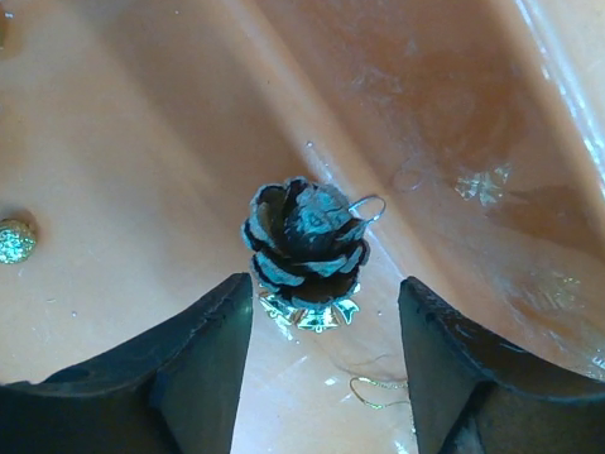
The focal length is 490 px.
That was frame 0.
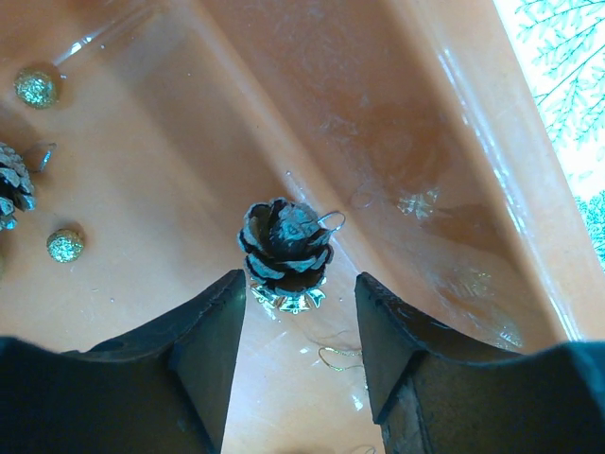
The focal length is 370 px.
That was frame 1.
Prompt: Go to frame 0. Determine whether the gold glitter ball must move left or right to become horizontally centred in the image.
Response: Right.

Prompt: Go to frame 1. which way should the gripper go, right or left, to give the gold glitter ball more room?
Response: Right.

